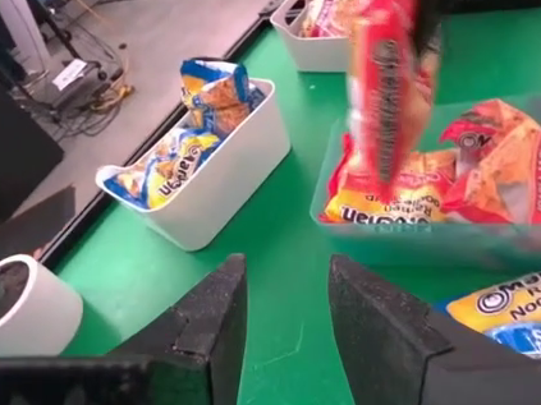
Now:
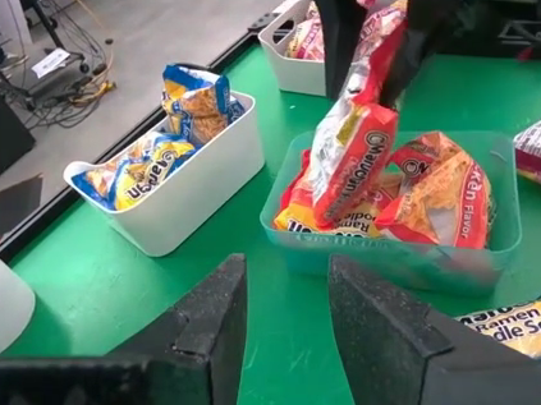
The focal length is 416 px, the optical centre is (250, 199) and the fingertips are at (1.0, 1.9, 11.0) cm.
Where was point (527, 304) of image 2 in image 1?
out of view
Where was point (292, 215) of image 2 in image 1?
[343, 201]
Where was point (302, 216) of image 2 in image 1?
[355, 201]
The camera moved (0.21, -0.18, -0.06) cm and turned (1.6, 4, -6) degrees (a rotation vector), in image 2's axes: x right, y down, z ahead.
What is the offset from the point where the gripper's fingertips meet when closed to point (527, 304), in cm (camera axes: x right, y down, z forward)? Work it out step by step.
In image 1: out of view, so can't triangulate
Depth by eye ≈ 26.2 cm
Right of the camera ≈ 17.7 cm
Down from the camera ≈ 6.7 cm
Offset = (right, down, depth) - fingertips = (17.7, 6.7, 26.2) - (1.0, 1.9, 11.0) = (16.7, 4.8, 15.2) cm
Between the fingers? no
